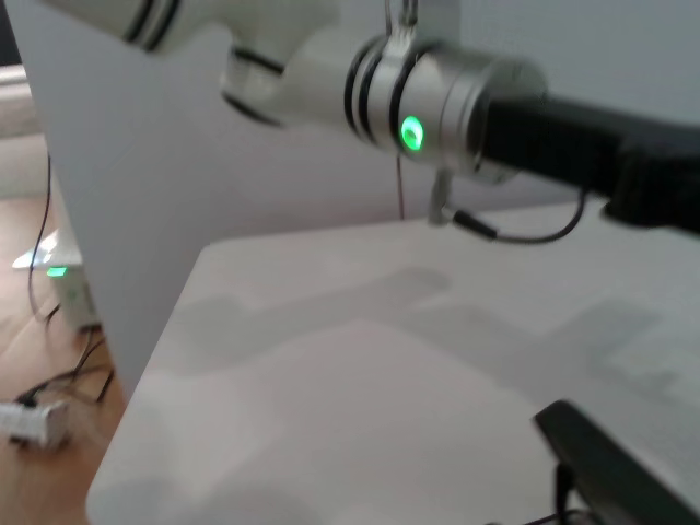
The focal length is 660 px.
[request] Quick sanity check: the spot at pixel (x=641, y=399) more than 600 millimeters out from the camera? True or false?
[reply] false
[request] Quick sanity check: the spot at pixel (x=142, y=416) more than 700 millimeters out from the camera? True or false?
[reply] false
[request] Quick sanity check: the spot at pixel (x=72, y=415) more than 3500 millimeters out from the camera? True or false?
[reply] false
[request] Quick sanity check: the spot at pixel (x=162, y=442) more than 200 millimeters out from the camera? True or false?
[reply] true
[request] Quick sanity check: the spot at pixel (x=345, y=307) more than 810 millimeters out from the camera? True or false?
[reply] false
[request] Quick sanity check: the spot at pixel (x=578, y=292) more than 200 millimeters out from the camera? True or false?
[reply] true
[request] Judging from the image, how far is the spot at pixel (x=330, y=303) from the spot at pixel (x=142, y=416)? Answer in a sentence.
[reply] It comes to 177 millimeters.
